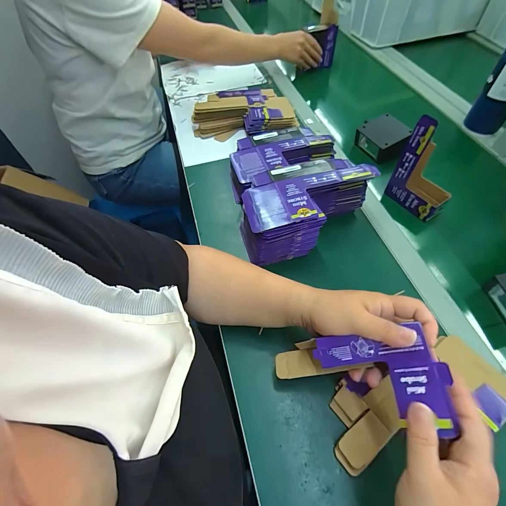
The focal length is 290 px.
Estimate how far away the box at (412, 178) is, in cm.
48.4
